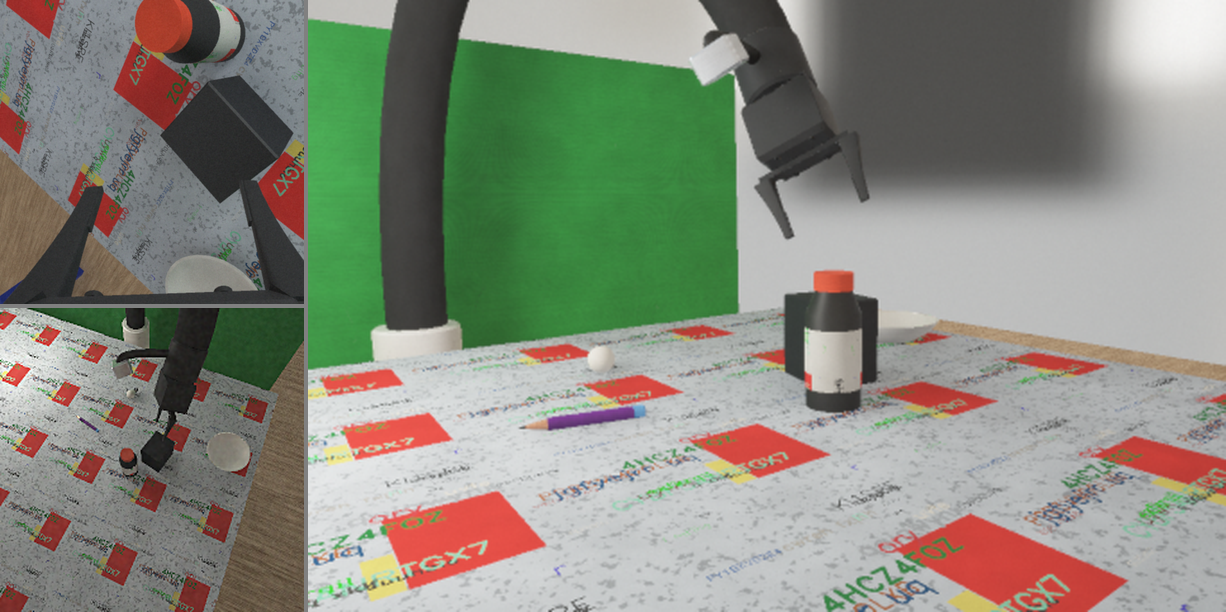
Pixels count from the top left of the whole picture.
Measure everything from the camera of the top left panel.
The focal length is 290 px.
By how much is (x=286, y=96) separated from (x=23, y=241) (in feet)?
8.073

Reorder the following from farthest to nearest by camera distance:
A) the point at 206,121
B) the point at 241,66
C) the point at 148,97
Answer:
the point at 148,97 → the point at 241,66 → the point at 206,121

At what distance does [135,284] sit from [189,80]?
69.33 inches

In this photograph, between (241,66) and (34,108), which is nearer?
(241,66)

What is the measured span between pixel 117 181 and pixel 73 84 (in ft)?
0.397

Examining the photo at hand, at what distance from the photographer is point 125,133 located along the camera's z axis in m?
0.328

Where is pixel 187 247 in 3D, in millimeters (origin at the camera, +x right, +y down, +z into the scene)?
(40, 107, 325)

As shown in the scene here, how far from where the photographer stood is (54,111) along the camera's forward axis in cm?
37.8

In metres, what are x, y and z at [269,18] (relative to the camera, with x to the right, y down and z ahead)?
(0.091, -0.104, 0.218)

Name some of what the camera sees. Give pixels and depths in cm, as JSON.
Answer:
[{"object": "bowl", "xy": [205, 275], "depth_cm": 31.7}, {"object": "block", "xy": [227, 135], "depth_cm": 18.7}, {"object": "bottle", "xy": [190, 30], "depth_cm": 16.4}]

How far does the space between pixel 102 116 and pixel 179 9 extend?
20.1 cm

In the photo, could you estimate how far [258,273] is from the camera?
0.286 metres

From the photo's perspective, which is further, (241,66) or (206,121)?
(241,66)

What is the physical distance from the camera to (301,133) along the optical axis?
22.8 centimetres

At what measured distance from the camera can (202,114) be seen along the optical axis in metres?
0.193

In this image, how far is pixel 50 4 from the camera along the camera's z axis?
1.095 feet

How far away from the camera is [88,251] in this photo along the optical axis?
76.63 inches

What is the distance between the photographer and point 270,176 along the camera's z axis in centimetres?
25.2
